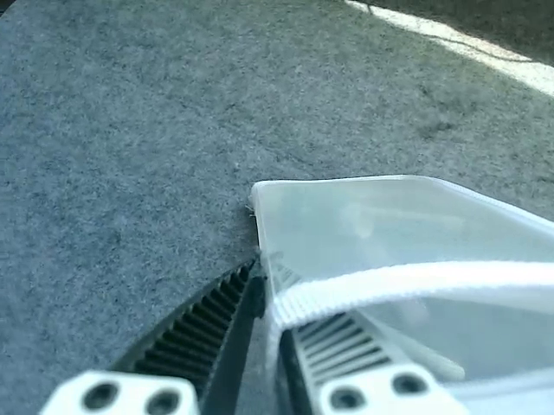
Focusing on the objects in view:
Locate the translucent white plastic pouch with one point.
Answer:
[390, 233]

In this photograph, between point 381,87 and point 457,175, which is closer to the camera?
point 457,175

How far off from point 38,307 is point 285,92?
26.0cm

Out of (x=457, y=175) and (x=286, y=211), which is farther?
(x=457, y=175)

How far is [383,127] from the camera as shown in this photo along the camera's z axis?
1.084 ft

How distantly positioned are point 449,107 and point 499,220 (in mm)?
109

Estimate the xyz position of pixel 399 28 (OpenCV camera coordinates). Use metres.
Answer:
(0.116, -0.169, 0.373)

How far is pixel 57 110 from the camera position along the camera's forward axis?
356 mm

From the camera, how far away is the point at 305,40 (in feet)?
1.228

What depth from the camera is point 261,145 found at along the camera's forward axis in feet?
1.083

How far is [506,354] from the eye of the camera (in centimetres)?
24.1

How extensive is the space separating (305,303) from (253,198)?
20.7 cm

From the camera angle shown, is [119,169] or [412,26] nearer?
[119,169]

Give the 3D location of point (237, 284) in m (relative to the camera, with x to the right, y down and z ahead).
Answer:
(-0.013, 0.025, 0.125)

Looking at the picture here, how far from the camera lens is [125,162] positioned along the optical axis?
1.086 ft

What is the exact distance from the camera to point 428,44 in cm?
36.3

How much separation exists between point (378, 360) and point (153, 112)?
0.319 metres

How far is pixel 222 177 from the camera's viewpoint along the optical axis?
1.049ft
